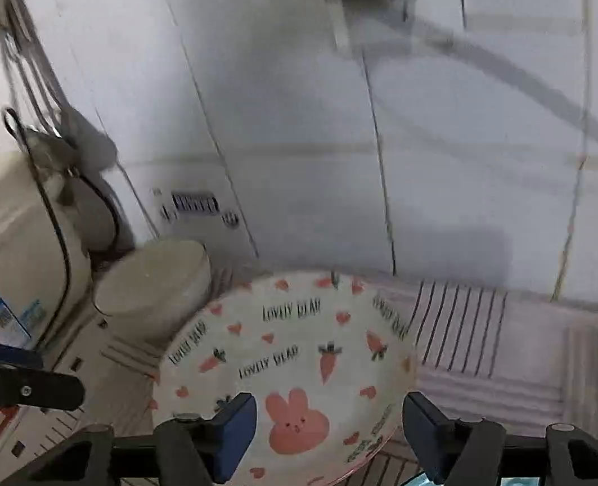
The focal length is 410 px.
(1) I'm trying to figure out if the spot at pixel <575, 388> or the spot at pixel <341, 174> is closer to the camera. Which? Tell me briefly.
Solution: It's the spot at pixel <575, 388>.
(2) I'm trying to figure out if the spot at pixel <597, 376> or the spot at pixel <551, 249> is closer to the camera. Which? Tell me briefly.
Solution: It's the spot at pixel <597, 376>.
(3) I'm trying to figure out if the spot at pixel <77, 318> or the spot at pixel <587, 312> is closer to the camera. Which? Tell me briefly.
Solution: It's the spot at pixel <587, 312>.
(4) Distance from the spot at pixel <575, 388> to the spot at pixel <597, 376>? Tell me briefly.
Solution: 2.3 cm or so.
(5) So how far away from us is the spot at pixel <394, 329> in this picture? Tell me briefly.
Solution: Depth: 30.6 cm.
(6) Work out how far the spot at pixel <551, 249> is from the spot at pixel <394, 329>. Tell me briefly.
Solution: Around 13.8 cm, point to point.
